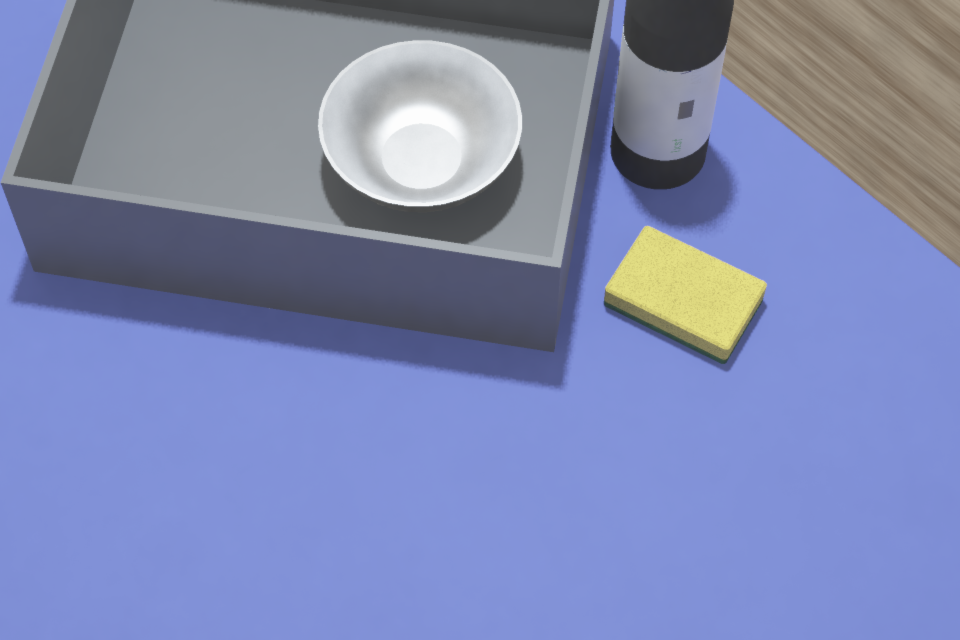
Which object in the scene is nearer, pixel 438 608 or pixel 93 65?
pixel 438 608

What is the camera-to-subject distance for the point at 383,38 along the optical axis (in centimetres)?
157.1

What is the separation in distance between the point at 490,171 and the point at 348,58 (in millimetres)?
170

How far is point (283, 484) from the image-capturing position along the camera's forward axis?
1373 millimetres

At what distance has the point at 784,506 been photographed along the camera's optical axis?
4.483 ft

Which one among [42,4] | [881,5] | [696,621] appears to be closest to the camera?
[696,621]

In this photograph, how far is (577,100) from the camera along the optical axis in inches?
60.66

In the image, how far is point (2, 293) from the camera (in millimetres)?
1452

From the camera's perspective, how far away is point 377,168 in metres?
1.501

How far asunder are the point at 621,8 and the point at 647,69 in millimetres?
226

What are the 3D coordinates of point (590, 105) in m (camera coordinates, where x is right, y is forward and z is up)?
(0.080, 1.399, 0.156)

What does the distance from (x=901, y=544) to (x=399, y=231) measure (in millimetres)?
441

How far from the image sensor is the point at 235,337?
4.703ft

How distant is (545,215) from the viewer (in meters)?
1.486

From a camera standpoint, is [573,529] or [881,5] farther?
[881,5]

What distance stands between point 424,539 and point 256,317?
22.1 cm

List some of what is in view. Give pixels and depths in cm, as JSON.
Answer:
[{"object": "bowl", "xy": [420, 125], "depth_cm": 152.3}]

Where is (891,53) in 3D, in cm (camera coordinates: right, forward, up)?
(40.1, 187.5, 26.0)
